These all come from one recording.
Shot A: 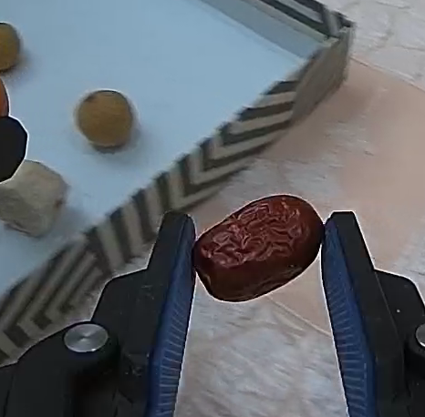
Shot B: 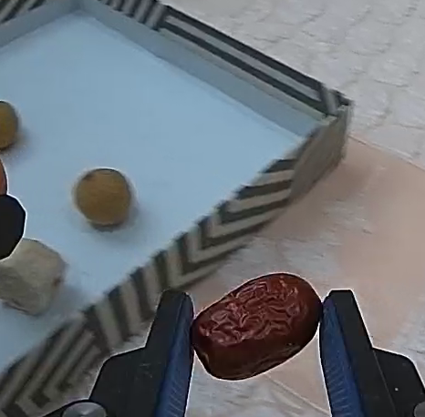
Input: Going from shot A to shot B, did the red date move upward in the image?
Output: No
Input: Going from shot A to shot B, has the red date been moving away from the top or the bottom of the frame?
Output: The top
